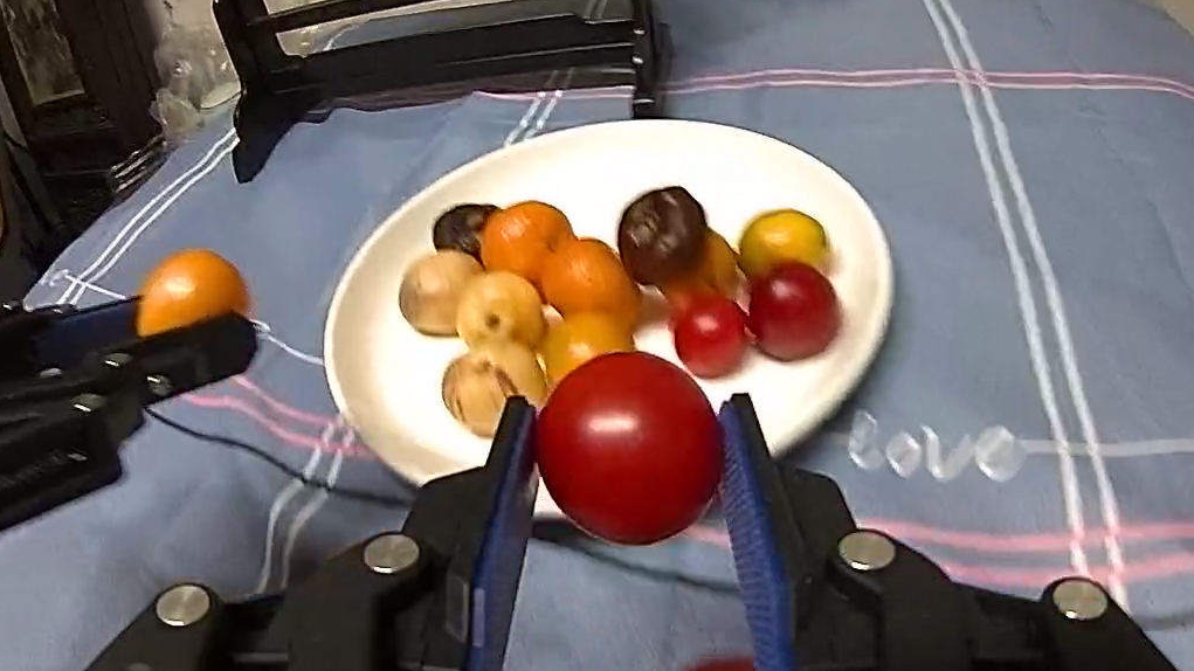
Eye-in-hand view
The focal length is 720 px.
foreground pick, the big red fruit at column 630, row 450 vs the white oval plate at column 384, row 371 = the big red fruit
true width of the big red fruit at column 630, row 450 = 2.9 cm
